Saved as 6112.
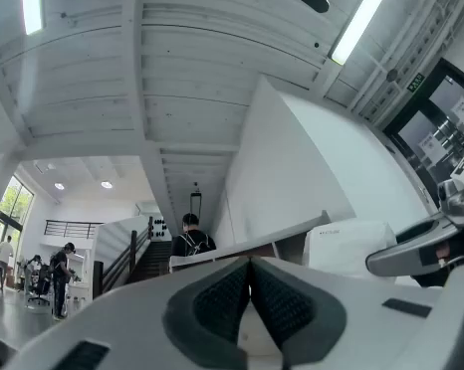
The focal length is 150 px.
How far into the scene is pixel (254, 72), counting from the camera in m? 1.3 metres
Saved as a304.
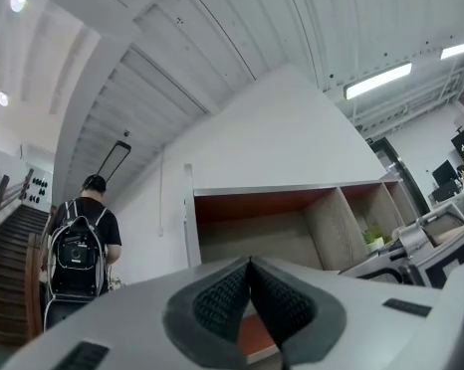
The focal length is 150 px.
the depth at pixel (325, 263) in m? 0.3 metres
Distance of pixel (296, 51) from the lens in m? 1.2 metres
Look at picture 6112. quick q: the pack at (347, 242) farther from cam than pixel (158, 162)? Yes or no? No
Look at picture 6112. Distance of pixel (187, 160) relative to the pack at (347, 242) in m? 2.4 metres
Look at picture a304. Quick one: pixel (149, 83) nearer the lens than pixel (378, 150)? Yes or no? Yes
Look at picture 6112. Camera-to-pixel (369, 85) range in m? 1.3 metres
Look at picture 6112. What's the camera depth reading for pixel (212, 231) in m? 4.4 metres
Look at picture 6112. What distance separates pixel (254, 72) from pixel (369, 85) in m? 1.6 metres
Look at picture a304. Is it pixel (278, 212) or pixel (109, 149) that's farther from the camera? Pixel (109, 149)
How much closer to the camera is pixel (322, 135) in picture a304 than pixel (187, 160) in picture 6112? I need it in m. 1.5 metres
